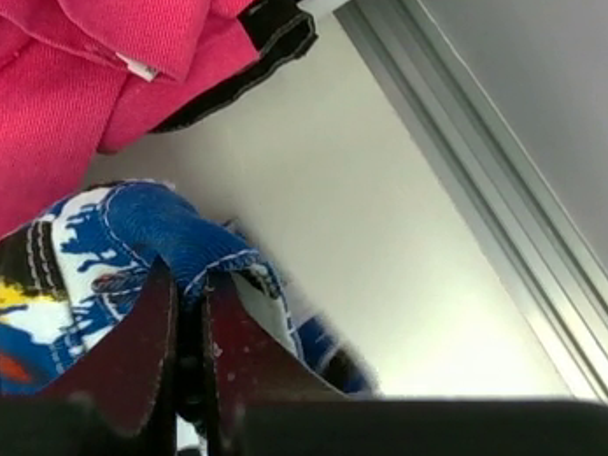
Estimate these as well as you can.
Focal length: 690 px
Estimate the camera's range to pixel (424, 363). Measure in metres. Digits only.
0.418
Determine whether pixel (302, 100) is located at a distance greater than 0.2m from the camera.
Yes.
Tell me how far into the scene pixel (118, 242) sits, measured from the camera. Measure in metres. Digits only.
0.156
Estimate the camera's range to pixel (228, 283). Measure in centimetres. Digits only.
12.8
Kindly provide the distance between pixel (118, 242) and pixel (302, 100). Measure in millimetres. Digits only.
304
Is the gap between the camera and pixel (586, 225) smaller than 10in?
No.
